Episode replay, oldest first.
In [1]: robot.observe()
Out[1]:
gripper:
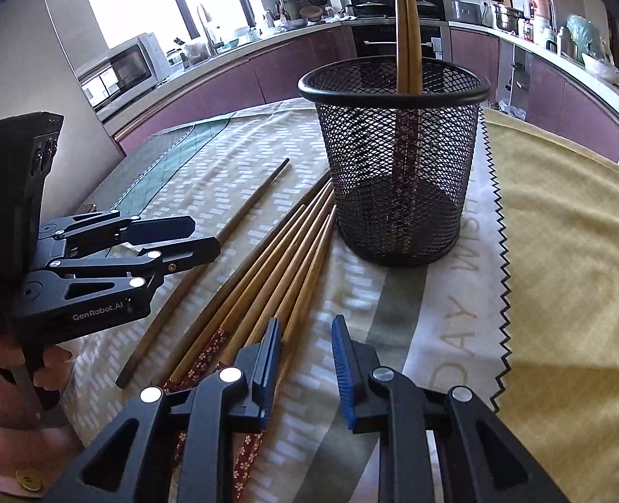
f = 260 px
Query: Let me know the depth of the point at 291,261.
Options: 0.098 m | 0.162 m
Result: 0.162 m
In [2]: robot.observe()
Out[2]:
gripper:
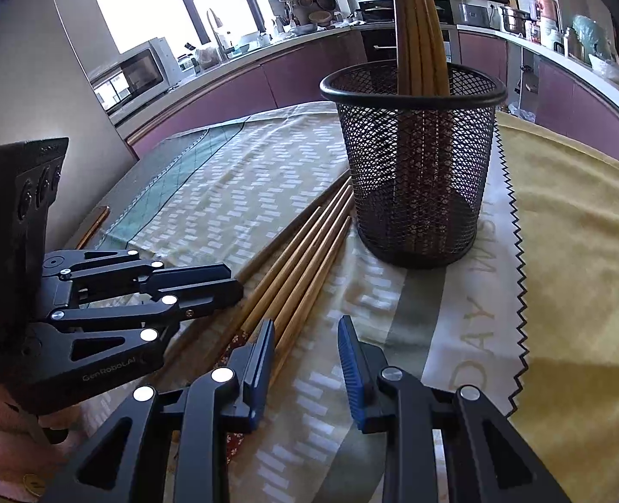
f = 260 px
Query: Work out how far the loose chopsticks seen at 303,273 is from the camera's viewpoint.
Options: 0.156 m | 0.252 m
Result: 0.156 m
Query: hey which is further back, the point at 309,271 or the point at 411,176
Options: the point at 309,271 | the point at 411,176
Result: the point at 309,271
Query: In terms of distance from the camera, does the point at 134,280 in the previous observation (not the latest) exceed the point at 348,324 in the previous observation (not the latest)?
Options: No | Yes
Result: No
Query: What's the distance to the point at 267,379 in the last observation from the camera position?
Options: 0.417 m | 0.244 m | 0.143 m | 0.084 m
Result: 0.084 m
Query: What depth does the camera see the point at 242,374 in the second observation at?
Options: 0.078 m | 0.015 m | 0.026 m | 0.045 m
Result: 0.078 m
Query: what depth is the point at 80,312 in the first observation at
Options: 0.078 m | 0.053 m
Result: 0.078 m
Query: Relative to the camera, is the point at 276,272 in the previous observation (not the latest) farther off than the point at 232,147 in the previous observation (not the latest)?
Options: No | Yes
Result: No
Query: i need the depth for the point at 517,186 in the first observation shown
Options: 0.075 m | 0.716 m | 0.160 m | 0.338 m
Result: 0.160 m
